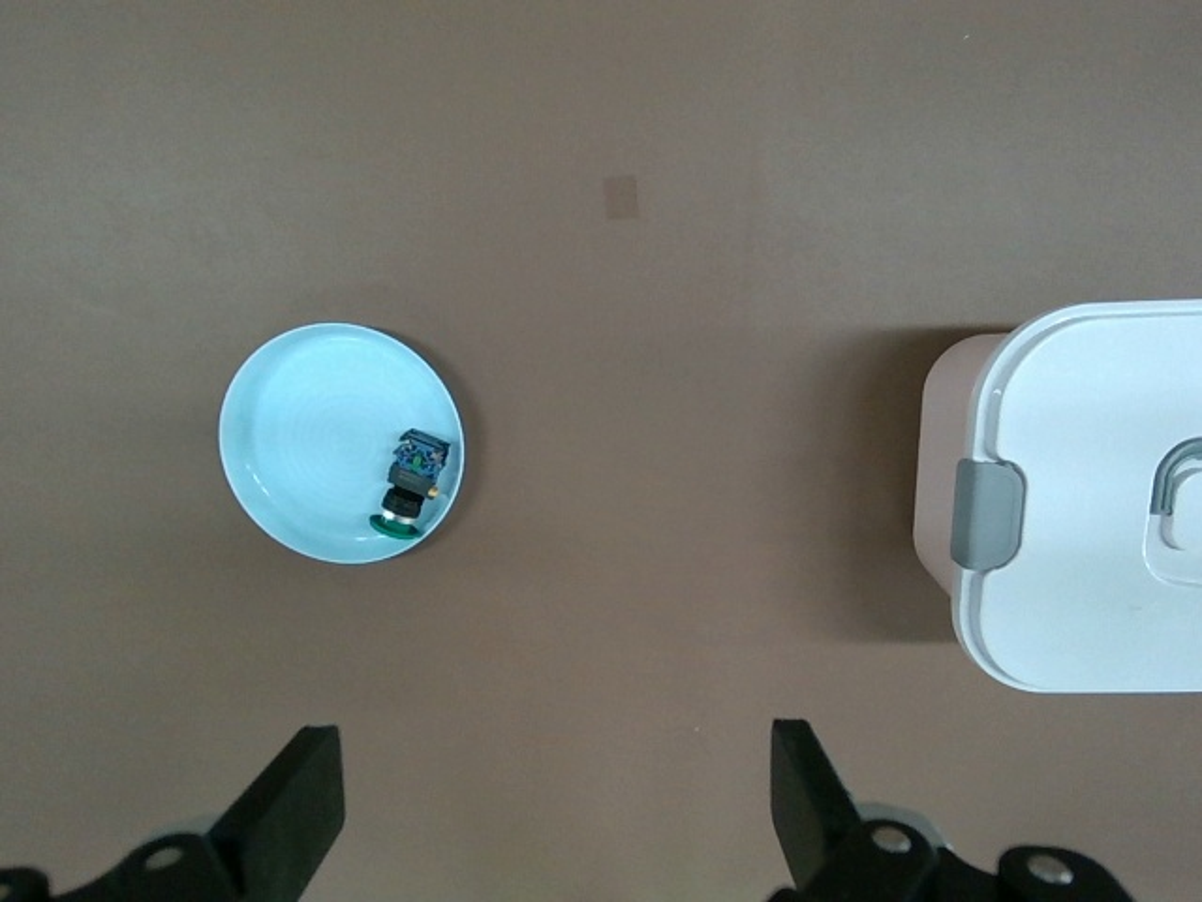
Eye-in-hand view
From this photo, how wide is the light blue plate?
183 millimetres

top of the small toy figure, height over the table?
31 millimetres

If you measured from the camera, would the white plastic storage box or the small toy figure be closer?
The white plastic storage box

